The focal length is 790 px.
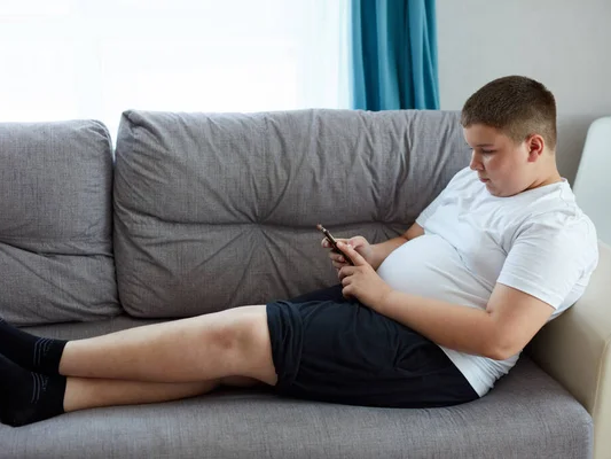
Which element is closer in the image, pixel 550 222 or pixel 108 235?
pixel 550 222

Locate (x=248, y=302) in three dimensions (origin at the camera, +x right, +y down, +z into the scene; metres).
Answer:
(-0.15, 0.19, 2.07)

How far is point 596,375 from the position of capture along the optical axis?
5.36 feet

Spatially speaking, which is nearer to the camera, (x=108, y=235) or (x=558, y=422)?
(x=558, y=422)

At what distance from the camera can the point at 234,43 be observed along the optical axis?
8.20ft

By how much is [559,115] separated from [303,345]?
4.95ft

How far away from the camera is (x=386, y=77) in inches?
95.8

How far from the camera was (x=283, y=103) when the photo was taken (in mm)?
2574

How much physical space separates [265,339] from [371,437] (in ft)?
0.97

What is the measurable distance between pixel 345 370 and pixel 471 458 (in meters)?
0.31

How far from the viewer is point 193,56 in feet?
8.17

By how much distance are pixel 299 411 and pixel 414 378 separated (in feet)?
0.83

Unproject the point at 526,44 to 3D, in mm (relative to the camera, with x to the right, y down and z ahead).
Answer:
(739, -618, 2636)

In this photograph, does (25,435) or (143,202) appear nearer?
(25,435)

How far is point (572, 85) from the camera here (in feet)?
8.84

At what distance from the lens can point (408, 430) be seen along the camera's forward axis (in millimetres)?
1571

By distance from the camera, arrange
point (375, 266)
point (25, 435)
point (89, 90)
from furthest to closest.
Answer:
point (89, 90) > point (375, 266) > point (25, 435)

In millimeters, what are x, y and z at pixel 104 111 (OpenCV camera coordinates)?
(-636, -372, 2488)

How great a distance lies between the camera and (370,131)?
214cm

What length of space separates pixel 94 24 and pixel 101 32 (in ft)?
0.10

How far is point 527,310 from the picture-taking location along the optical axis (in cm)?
159

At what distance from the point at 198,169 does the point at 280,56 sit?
0.67 metres

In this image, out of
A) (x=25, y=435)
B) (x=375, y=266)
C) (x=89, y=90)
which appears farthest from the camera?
(x=89, y=90)
